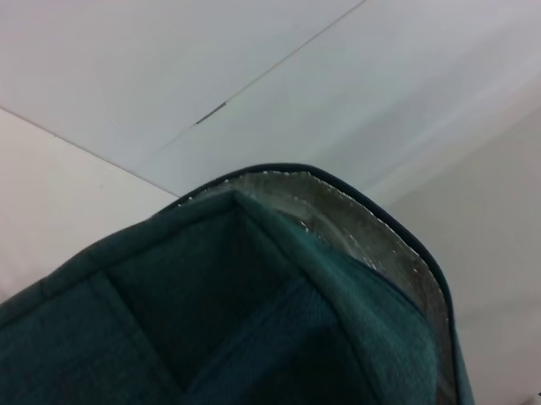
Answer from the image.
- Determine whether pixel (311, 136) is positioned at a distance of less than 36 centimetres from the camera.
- no
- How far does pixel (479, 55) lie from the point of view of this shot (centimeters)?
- 94.7 centimetres
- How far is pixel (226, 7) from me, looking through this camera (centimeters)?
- 49.6 centimetres
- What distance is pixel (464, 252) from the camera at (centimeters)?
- 159.0 centimetres
